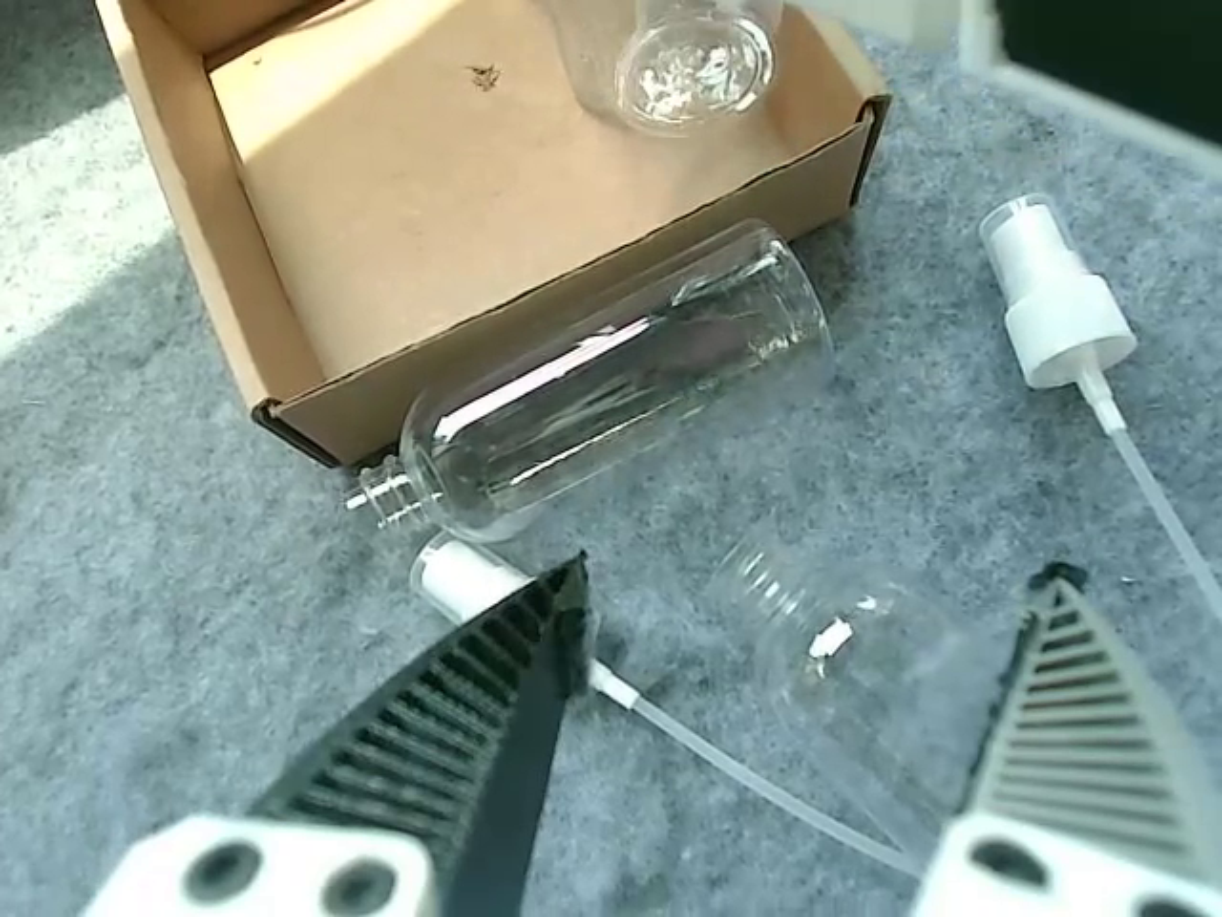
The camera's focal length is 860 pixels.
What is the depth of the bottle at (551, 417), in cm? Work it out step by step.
Real size ≈ 10.5 cm
Opposite edges: (376, 512), (808, 279)
Size in pixels = √((808 - 376)² + (512 - 279)²) = 491 px
Depth = focal length · real size / size in pixels = 860 · 10.5 / 491 = 18.4 cm
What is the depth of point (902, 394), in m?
0.206
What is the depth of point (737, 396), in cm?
20.6
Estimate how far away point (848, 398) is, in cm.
20.8
